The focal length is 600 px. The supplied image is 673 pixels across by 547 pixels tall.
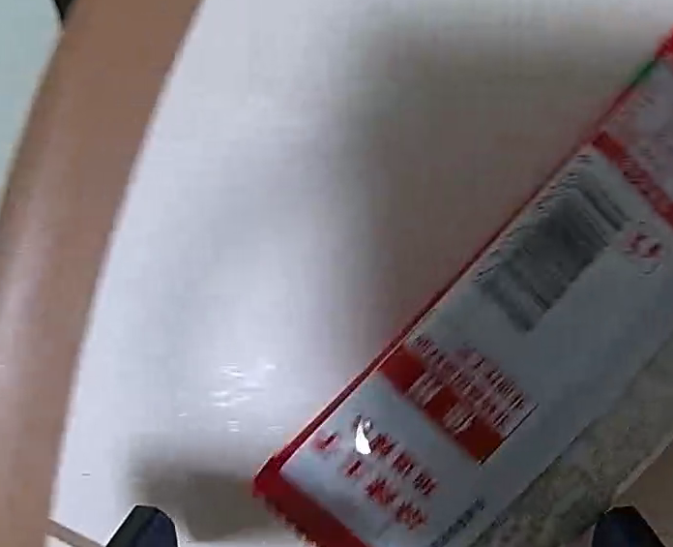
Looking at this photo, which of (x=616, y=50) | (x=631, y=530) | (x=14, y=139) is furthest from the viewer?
(x=14, y=139)

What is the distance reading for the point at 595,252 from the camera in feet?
0.356

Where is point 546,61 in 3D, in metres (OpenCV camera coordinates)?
(0.043, -0.046, 0.115)

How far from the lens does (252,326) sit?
4.80 inches

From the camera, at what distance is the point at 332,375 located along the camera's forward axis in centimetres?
11.9

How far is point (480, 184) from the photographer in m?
0.117

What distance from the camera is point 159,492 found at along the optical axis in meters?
0.124

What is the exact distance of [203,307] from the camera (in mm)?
123

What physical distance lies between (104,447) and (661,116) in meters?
0.142

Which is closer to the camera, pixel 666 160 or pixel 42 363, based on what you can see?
pixel 666 160

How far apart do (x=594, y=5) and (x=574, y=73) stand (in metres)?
0.018

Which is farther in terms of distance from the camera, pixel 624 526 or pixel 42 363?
pixel 42 363

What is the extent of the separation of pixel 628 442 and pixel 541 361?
0.026m

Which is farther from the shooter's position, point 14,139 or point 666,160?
point 14,139

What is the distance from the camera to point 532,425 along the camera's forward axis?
10.9cm

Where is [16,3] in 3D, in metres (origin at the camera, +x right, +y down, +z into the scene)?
(-0.088, -0.077, 0.135)

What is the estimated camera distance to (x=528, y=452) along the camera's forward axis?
0.357 feet

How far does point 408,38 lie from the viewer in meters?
0.119

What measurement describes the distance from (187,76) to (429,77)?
0.172 feet

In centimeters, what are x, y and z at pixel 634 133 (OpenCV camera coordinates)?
(6.0, -3.0, 10.8)

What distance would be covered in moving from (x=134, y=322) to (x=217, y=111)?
4.9cm

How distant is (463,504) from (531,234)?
0.055m

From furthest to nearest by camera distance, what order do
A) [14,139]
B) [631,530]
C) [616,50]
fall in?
1. [14,139]
2. [616,50]
3. [631,530]
